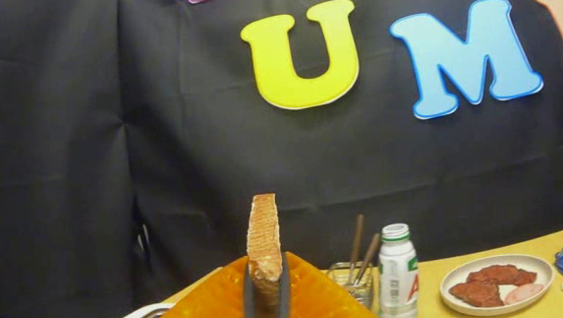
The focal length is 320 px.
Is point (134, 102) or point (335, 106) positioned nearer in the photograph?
point (335, 106)

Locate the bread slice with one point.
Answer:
(264,240)

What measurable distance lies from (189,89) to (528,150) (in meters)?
0.968

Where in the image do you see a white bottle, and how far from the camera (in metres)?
(398, 275), 0.407 metres

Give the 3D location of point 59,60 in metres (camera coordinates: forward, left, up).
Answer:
(0.767, 0.677, 0.328)

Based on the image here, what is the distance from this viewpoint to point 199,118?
3.010ft

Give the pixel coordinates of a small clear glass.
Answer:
(351, 280)

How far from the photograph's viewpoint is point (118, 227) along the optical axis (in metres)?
0.914

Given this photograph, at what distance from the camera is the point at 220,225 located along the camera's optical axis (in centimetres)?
91.0

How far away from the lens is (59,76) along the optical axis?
76.8 cm

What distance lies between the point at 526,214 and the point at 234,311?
2.684 feet

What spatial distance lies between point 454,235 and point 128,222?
3.141ft

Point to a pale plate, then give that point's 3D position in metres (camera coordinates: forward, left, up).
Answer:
(461, 302), at (0.420, -0.296, -0.279)

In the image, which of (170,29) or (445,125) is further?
(170,29)

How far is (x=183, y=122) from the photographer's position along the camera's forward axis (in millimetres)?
933

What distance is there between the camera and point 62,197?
29.32 inches

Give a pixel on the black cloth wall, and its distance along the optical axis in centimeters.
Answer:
(19, 88), 63.9 centimeters

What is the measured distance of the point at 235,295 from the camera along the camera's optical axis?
0.110 meters

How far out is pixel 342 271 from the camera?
520mm

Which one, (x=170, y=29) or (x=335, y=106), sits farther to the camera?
(x=170, y=29)

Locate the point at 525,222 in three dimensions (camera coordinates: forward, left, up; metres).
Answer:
(0.618, -0.607, -0.197)

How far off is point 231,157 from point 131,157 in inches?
15.65
